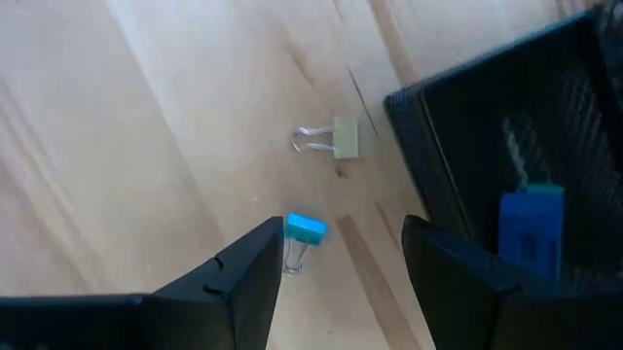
- Tell me where the pale clip is, measured from the fingertips: x, y, z in centimetres, camera axes x right, y down, z forward.
= -0.3, -3.3, 1.3
